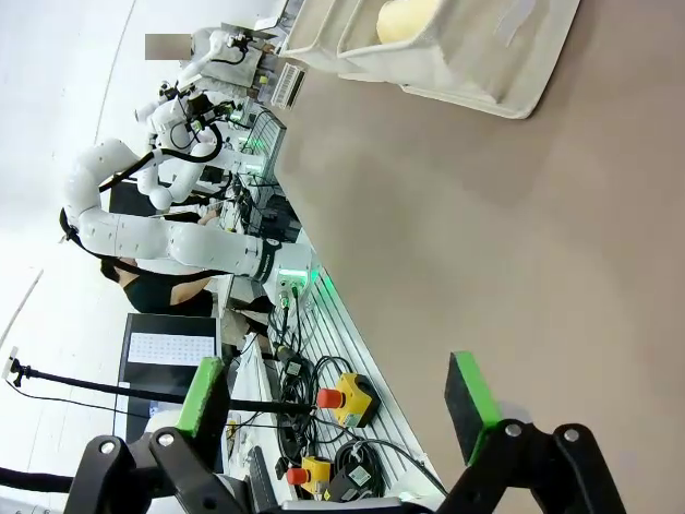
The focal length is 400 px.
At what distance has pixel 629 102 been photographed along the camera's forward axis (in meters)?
0.228

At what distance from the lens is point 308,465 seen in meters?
0.777

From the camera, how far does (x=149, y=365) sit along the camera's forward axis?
1.193 m

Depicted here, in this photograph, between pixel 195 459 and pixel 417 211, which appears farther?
pixel 417 211

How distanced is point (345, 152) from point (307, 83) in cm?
48.1

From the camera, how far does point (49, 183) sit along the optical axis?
3.808 meters

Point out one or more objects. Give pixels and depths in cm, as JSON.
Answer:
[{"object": "table", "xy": [515, 248], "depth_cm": 31.9}, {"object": "pale yellow towel", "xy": [406, 16], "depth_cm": 41.4}, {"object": "basket", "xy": [459, 62], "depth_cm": 28.7}]

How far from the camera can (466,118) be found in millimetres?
410

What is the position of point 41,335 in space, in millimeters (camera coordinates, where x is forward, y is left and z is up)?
(2723, 2634, -671)

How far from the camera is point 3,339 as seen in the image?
8.105ft

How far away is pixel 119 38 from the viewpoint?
3561mm

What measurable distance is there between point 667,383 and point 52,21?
545.2 centimetres

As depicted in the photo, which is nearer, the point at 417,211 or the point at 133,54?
the point at 417,211

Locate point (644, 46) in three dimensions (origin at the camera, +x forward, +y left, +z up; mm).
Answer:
(213, -236, 167)

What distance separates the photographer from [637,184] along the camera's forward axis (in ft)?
0.722

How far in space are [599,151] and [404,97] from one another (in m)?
0.349

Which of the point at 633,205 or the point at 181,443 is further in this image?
the point at 633,205

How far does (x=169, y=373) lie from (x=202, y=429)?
49.78 inches
